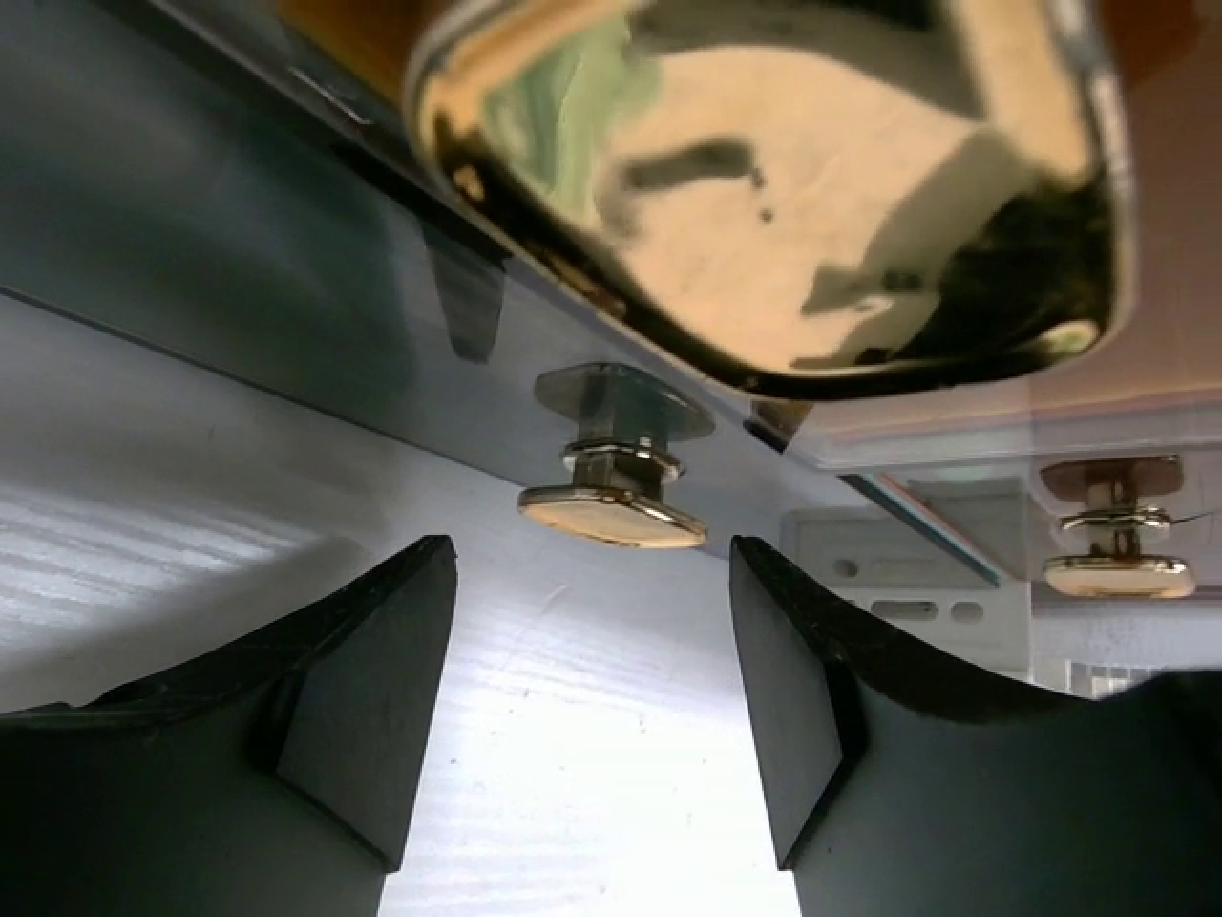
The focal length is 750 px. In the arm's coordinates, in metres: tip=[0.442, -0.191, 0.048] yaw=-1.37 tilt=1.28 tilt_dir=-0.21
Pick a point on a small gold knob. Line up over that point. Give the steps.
Small gold knob: pixel (611, 503)
Where the gripper would land: (587, 550)
Offset right in the image ≈ -0.012 m, after correcting for the viewing angle (in raw pixels, the point is right of the landing spot)
Offset up in the image ≈ 0.007 m
Image right, in the arm's axes = (cos(yaw), sin(yaw)) = (cos(-1.37), sin(-1.37)) = (0.199, -0.980)
Image up, in the arm's axes = (-sin(yaw), cos(yaw)) = (0.980, 0.199)
Move = offset right * image right + offset up * image up = -0.012 * (0.199, -0.980) + 0.007 * (0.980, 0.199) = (0.004, 0.013) m
Target = tip + move = (0.442, -0.191) + (0.004, 0.013) = (0.446, -0.178) m
Distance to move = sqrt(0.004^2 + 0.013^2) = 0.014 m
Lined up to begin with (within 0.02 m)? 0.014 < 0.02, so yes
